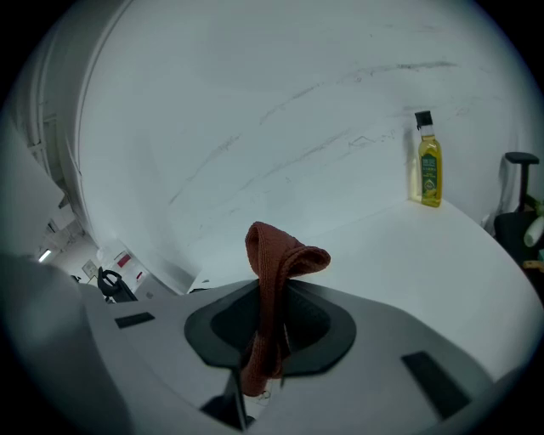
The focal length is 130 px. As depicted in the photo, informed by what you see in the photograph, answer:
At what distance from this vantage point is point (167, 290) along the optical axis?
938mm

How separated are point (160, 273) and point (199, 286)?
30.38 inches

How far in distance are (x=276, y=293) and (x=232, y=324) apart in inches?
1.59

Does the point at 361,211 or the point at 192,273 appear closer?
the point at 361,211

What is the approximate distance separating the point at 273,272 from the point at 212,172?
301mm

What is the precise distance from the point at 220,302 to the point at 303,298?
0.167ft

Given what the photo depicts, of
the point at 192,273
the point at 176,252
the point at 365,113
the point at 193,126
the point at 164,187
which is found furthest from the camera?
the point at 192,273

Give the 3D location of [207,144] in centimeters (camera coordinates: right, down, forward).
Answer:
(-15.7, -17.2, 26.3)

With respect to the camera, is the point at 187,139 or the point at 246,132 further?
the point at 187,139

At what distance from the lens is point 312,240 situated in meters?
0.34

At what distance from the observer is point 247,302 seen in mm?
77

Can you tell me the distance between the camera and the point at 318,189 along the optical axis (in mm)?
282

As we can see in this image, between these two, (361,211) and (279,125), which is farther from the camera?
(361,211)

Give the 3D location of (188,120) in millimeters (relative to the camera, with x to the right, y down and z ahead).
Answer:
(-208, -235, 233)

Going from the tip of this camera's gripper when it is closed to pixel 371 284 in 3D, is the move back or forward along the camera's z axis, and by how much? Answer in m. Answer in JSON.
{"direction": "forward", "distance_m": 0.066}

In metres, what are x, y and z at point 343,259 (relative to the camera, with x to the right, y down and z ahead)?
(0.147, 0.089, 0.241)

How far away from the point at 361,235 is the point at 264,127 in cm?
31.8

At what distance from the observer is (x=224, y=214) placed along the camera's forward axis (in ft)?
1.19

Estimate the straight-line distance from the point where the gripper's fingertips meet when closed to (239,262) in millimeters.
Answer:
380

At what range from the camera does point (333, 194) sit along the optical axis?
11.02 inches

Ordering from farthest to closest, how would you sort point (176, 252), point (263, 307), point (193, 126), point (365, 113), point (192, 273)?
point (192, 273) > point (176, 252) > point (193, 126) > point (365, 113) > point (263, 307)

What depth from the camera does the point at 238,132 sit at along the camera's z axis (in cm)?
24.2

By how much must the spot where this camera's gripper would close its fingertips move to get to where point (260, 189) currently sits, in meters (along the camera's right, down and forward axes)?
(-0.025, -0.118, 0.199)

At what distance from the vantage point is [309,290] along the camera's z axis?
3.19 inches

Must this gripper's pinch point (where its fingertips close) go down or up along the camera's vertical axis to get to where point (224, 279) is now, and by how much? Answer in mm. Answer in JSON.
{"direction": "down", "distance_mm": 163}

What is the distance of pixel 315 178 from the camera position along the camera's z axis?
27.0 cm

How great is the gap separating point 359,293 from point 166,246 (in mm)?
790
